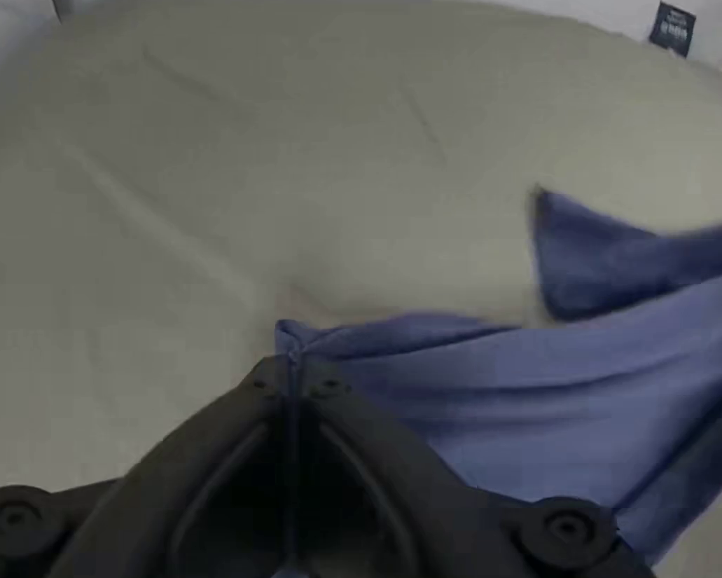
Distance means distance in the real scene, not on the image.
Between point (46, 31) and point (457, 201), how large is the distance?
3.762 feet

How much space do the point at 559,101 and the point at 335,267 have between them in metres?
0.463

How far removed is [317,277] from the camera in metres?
0.339

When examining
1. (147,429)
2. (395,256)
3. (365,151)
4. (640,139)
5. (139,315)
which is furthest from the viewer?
(640,139)

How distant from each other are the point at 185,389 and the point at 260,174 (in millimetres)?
231

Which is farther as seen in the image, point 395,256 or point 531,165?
point 531,165

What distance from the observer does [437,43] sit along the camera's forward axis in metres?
0.602

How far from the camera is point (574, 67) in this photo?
0.611 meters

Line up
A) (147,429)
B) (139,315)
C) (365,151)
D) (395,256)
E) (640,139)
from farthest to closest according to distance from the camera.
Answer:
(640,139)
(365,151)
(395,256)
(139,315)
(147,429)

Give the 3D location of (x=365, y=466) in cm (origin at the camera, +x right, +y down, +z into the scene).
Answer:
(0.2, 3.6, 7.6)

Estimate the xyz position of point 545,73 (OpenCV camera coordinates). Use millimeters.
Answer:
(339, -350, 580)

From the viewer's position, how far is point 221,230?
13.89 inches

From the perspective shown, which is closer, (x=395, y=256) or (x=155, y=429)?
(x=155, y=429)

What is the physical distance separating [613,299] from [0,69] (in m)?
1.213

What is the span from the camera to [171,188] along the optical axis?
1.221ft

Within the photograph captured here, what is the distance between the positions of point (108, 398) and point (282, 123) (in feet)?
1.165

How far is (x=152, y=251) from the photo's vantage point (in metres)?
0.333

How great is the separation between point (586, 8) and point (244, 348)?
3.916ft

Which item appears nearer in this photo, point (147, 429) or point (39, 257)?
point (147, 429)

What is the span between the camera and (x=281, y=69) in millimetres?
509

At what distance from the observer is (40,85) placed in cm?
46.5

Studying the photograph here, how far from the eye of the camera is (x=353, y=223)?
371 millimetres

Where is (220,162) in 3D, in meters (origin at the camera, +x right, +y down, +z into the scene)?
(-0.153, -0.135, 0.396)
